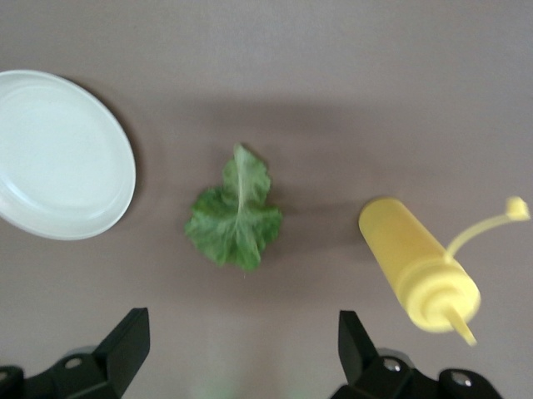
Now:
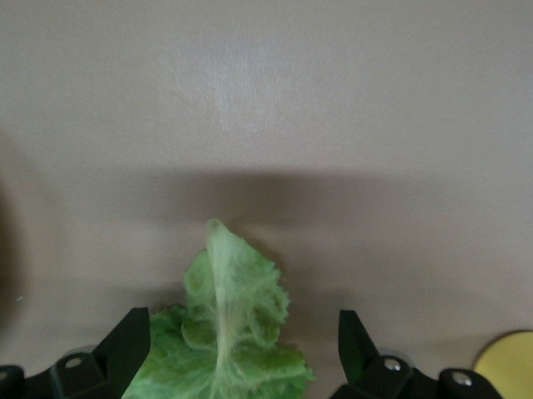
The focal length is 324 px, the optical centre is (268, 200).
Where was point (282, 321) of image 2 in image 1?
[267, 191]
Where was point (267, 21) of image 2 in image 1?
[259, 47]
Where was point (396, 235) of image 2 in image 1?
[322, 151]
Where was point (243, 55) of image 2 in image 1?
[248, 64]
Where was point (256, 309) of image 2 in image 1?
[255, 185]
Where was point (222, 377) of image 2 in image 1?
[241, 216]
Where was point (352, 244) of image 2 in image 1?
[301, 156]
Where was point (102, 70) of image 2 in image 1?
[180, 71]
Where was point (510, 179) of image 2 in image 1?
[377, 124]
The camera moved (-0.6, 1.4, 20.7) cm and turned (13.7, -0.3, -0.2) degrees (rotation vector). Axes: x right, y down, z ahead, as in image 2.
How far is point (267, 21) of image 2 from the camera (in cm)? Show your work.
Same point in image 1: (259, 47)
Lens distortion: small
Corrected for the turn = (259, 47) rotated by (-13.7, 0.3, 0.2) degrees = (262, 134)
Disparity in y = 134 − 21 = 113 px
Pixels from centre = 134 − 200 = -66 px
Depth = (focal length × move down − pixels from centre × move ahead) / disparity = (324 × 1.4 − (-66) × 20.7) / 113 = (453.6 − (-1366.2)) / 113 = 1819.8 / 113 = 16.1 cm
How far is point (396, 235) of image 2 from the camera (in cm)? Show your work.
Same point in image 1: (322, 151)
Lens distortion: small
Corrected for the turn = (322, 151) rotated by (-13.7, 0.3, 0.2) degrees = (323, 229)
Disparity in x = 323 − 396 = -73 px
Pixels from centre = 323 − 268 = 55 px
Depth = (focal length × move right − pixels from centre × move ahead) / disparity = (324 × (-0.6) − 55 × 20.7) / (-73) = (-194.4 − 1138.5) / (-73) = -1332.9 / (-73) = 18.3 cm
